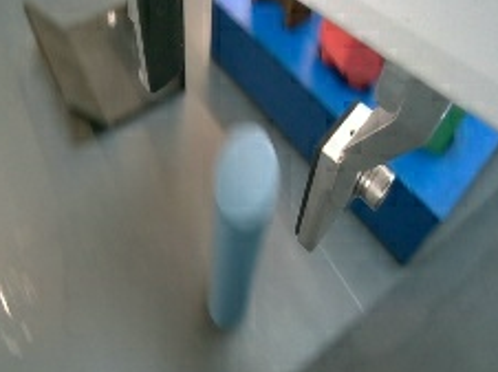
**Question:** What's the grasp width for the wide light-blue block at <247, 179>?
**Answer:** About 2.3 centimetres across.

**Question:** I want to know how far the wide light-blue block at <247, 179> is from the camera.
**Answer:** It's roughly 15.6 centimetres from the lens.

